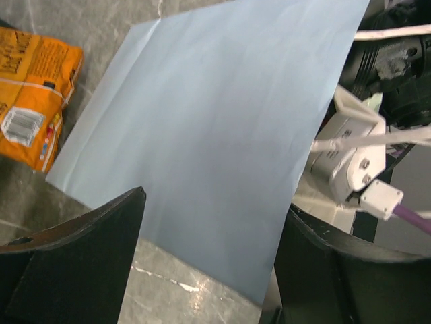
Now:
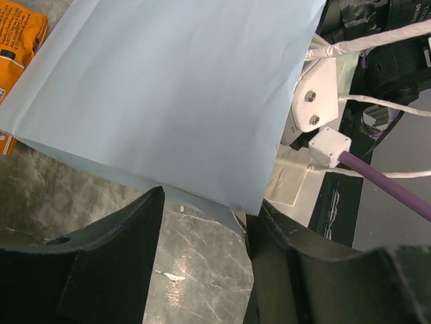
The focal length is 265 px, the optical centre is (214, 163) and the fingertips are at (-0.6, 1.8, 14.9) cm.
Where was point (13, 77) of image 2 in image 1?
[52, 105]
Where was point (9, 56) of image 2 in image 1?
[50, 86]
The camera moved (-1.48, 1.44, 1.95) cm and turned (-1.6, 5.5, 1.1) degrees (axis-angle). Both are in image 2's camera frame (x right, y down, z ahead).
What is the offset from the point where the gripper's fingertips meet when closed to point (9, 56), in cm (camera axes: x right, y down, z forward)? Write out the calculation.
Same point in image 1: (50, 86)
Lens distortion: small
Without the rotation = (50, 86) rotated by (1.6, -5.5, -1.1) degrees = (9, 76)
Parallax in y = 76 - 56 = 20 px
Pixels from centre = 76 - 163 = -87 px
Depth = (focal length * move down - pixels from centre * move ahead) / parallax = (265 * 1.44 - (-87) * 1.95) / 20 = (381.6 - (-169.65)) / 20 = 551.25 / 20 = 27.6 cm
Right of the camera ~ -21.7 cm
Down from the camera ~ -11.3 cm
From the fingertips = (right, down, depth) - fingertips = (-21.7, -11.3, 27.6) - (-0.6, 1.8, 14.9) = (-21.1, -13.1, 12.7) cm
Between the fingers? no
